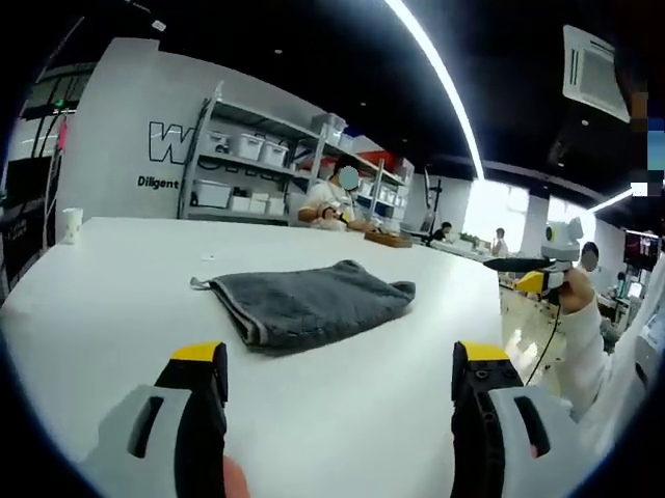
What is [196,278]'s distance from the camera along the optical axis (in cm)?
31.5

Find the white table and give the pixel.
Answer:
(114,301)

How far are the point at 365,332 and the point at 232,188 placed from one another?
2796 millimetres

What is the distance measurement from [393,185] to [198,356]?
5232mm

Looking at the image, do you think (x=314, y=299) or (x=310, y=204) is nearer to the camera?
(x=314, y=299)

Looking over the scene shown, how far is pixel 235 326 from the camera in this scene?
244 millimetres

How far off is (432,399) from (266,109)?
3333 millimetres

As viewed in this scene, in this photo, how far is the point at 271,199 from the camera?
2684mm

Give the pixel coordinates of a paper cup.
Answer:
(71, 223)

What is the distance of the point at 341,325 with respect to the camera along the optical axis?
276mm

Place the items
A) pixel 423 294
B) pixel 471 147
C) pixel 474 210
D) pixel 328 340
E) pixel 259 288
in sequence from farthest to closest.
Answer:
pixel 474 210 → pixel 471 147 → pixel 423 294 → pixel 259 288 → pixel 328 340

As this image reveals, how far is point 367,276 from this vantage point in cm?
44.1

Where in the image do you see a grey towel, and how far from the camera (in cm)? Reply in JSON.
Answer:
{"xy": [301, 301], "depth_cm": 29.6}

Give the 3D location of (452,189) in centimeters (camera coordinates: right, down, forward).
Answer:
(337.6, -176.3, 562.4)

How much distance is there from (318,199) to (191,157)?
1.68 meters

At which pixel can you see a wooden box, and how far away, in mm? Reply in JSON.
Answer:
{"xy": [387, 240], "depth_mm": 1427}

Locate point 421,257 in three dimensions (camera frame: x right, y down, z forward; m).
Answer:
(0.475, 0.045, 1.175)

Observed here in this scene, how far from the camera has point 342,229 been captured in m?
1.84

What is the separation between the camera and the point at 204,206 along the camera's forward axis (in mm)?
1969

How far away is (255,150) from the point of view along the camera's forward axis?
2013mm

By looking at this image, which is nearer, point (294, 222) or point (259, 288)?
point (259, 288)
